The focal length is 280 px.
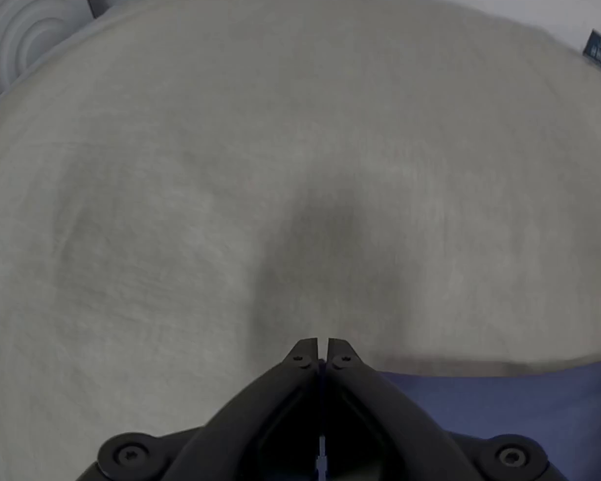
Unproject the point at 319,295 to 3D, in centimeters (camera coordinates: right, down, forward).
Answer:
(1.0, 3.1, 15.5)

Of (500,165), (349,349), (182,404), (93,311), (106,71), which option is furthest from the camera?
(106,71)

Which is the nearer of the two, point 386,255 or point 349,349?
point 349,349

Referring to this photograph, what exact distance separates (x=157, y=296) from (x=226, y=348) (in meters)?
0.055

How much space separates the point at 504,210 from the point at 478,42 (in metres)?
0.377

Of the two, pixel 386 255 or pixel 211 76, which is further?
pixel 211 76

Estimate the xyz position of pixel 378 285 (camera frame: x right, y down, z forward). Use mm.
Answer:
(45, 27, 156)

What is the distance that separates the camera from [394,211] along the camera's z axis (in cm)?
17.6

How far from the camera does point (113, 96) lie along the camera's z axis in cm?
26.0

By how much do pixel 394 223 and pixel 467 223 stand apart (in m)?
0.055

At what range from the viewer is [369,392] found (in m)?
0.072

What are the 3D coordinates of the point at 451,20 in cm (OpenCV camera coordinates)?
(29.3, -43.7, 37.6)

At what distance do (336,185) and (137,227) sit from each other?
14.5cm

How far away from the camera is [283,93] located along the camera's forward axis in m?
0.236

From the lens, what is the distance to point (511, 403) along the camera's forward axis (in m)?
0.114

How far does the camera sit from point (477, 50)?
0.304 m

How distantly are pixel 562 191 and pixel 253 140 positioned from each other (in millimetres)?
289

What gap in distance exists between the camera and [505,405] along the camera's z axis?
114 millimetres

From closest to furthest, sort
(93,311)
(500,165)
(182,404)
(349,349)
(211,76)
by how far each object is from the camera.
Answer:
(349,349)
(182,404)
(93,311)
(500,165)
(211,76)

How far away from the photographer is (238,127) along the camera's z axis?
0.216 metres

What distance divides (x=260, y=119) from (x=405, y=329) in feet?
0.637

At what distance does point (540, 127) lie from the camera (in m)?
0.220

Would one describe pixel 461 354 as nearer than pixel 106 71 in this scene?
Yes
